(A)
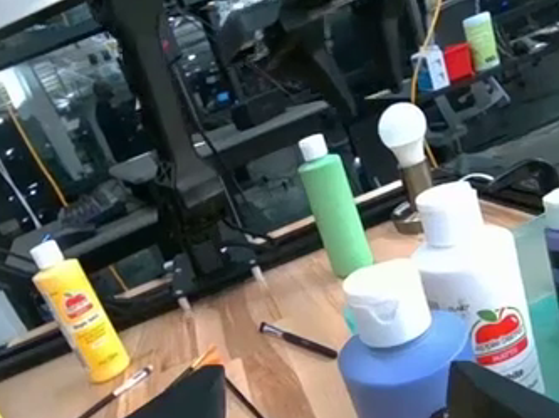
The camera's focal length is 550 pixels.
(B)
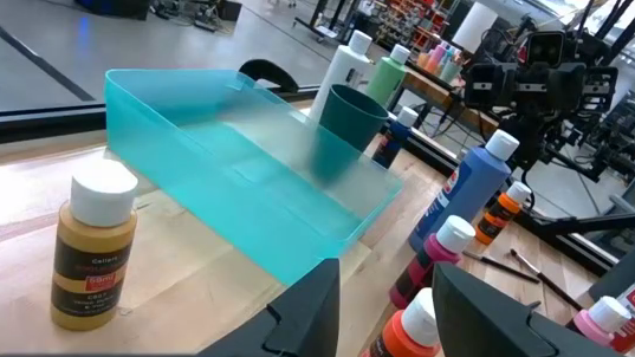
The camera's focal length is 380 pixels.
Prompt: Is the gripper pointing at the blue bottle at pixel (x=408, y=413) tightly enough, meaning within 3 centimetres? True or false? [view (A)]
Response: False

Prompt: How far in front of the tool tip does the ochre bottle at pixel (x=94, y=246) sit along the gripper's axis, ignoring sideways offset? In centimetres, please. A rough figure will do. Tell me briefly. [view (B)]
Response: Around 8 centimetres to go.

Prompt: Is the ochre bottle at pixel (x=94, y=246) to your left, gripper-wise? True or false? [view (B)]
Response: True

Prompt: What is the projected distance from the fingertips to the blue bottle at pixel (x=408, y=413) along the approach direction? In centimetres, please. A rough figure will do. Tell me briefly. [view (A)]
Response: Around 6 centimetres to go.

